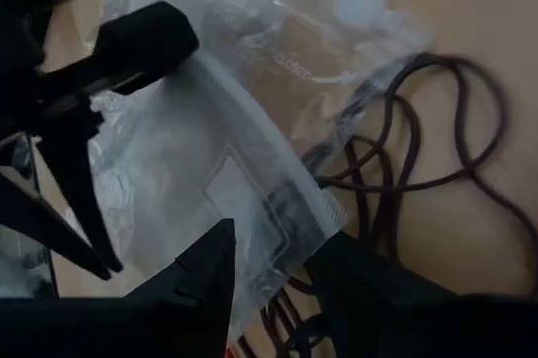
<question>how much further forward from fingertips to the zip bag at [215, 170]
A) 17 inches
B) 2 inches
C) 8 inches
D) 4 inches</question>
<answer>B)</answer>
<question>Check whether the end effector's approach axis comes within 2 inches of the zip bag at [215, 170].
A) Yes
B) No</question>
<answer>A)</answer>
